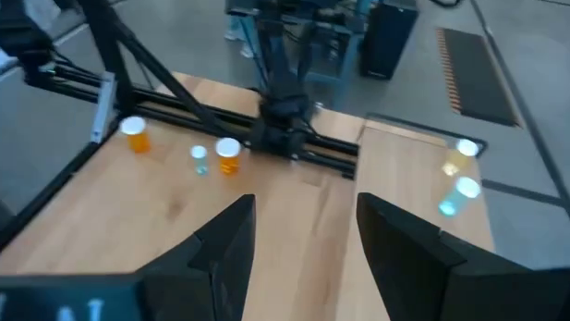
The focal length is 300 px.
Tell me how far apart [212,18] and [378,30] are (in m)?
1.49

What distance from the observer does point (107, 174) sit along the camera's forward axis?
0.58 m

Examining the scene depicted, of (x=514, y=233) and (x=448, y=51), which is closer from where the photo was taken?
(x=514, y=233)

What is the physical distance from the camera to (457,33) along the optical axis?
3.20m

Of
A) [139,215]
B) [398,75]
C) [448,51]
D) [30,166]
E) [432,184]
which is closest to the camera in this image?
[432,184]

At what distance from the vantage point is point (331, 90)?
2082mm

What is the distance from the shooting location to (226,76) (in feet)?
6.86

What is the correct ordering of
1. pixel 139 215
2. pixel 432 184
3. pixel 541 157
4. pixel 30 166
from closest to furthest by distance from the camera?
pixel 432 184
pixel 139 215
pixel 30 166
pixel 541 157

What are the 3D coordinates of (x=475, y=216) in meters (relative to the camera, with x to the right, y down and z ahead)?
(0.276, 0.082, 0.434)

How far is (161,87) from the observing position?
753mm

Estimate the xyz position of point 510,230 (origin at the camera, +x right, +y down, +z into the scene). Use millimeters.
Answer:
(1226, 382, 1623)

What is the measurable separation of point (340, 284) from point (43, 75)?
2.545ft

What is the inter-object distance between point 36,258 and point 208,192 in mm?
285

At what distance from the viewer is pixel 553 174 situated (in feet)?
6.31

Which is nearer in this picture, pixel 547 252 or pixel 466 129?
pixel 547 252

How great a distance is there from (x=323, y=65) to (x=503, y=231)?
143.6 centimetres

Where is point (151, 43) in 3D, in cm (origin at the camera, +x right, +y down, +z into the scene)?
(-102.6, -89.7, 225.8)

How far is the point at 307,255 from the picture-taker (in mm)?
521

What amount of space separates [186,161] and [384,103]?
74.35 inches

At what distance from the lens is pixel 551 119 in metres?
2.33

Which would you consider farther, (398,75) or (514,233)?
(398,75)

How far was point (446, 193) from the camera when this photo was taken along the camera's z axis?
0.46 metres

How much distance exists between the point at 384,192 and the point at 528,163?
2110 mm
